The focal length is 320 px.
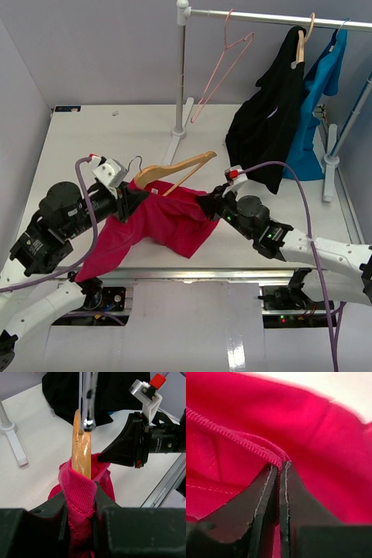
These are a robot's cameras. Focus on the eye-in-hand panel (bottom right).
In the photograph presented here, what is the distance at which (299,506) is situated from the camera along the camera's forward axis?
0.093 m

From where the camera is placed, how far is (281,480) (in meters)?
0.120

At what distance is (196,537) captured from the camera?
0.037 meters

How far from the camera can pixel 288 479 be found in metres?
0.119

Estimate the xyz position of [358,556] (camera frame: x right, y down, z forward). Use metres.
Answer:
(0.008, 0.009, 0.033)

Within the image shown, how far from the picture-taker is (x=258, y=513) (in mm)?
88

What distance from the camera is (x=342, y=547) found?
0.034m

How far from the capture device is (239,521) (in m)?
0.081

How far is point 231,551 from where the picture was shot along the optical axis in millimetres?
46

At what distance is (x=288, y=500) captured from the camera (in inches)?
3.84
